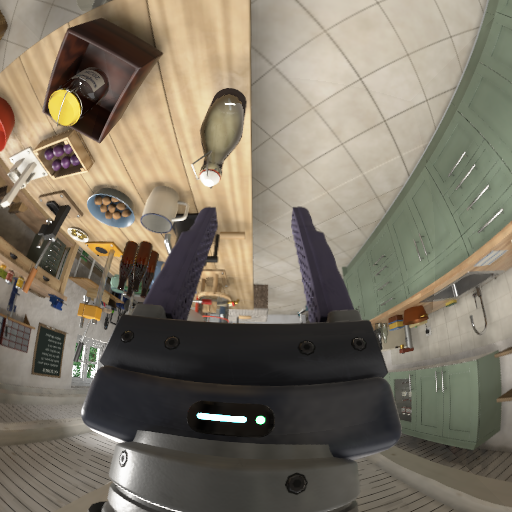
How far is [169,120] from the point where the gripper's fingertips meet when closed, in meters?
0.441

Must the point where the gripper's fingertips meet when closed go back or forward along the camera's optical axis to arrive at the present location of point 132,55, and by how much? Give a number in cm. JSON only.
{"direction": "forward", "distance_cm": 6.4}

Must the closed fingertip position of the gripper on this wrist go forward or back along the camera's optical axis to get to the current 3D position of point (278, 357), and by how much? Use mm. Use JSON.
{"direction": "back", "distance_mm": 111}

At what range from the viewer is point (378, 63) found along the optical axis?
0.777 m

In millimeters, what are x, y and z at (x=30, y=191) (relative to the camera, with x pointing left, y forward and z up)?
(907, 571, 259)

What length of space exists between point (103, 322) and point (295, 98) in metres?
4.249

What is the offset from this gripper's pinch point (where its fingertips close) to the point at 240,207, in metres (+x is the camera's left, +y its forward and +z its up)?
(0.049, 0.557, 0.127)

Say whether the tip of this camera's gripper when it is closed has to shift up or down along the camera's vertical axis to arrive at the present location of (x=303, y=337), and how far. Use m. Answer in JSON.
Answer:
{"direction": "down", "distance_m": 0.051}

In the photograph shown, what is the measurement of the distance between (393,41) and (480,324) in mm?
1954

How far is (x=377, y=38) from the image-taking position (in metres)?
0.649

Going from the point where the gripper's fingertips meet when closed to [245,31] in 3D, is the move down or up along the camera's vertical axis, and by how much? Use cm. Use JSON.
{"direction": "up", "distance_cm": 37.2}

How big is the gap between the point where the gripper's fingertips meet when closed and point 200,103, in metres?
0.402

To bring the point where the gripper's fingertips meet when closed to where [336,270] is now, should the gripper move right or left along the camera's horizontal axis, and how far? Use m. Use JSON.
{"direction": "right", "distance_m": 0.038}

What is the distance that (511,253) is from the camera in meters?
0.685

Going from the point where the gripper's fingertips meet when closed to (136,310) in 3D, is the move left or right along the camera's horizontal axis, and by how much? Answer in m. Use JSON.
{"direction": "left", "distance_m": 0.044}

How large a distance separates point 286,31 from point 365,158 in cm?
99.9

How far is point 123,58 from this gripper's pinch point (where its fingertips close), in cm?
35.0

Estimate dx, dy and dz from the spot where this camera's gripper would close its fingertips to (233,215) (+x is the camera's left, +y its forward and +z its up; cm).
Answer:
(7.5, 59.4, 10.8)

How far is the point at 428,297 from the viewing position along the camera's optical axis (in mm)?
1246

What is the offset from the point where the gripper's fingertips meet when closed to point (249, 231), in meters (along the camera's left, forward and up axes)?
(0.023, 0.676, 0.062)
